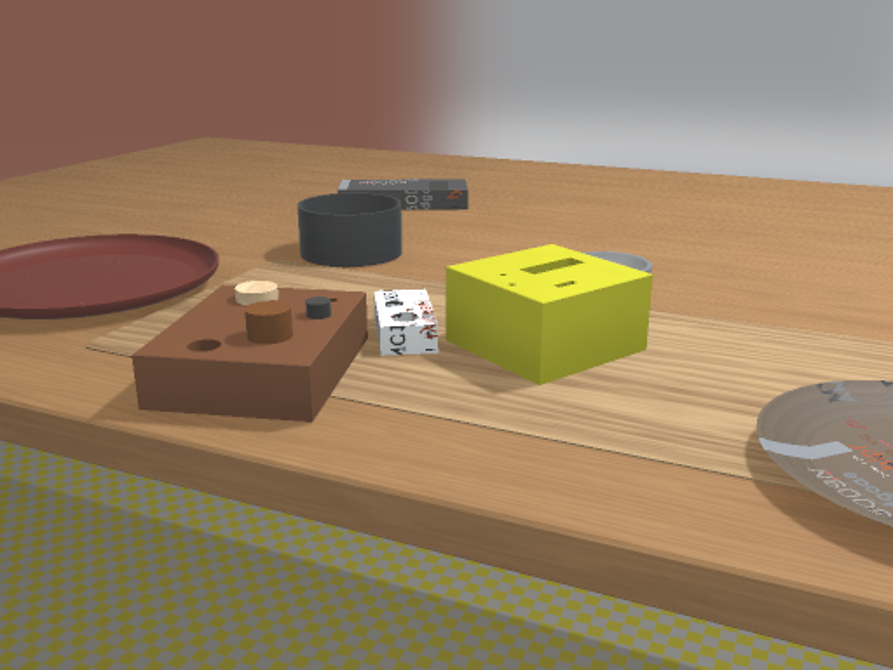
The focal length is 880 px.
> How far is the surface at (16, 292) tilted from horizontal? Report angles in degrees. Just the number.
0
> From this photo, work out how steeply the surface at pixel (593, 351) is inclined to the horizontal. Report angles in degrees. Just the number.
90
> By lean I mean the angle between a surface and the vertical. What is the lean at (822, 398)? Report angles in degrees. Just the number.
67
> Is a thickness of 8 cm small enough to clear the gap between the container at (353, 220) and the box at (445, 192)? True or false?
True.
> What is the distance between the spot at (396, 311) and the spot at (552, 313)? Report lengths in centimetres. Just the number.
12
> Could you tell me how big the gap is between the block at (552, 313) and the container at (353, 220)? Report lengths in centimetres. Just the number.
18
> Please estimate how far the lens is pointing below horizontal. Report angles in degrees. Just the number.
21
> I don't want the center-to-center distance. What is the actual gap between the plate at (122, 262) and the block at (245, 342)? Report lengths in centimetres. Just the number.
6
